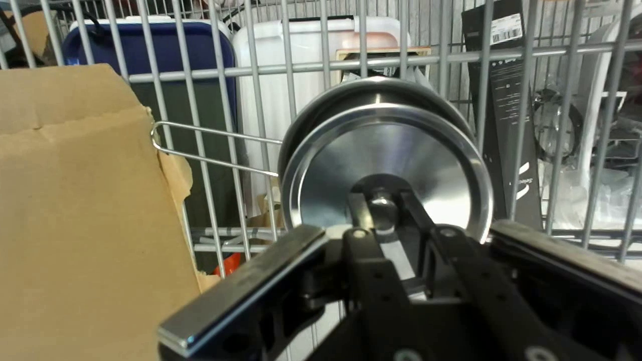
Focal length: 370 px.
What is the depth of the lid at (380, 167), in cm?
17.7
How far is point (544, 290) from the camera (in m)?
0.11
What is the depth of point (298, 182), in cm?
18.3
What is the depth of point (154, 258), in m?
0.23
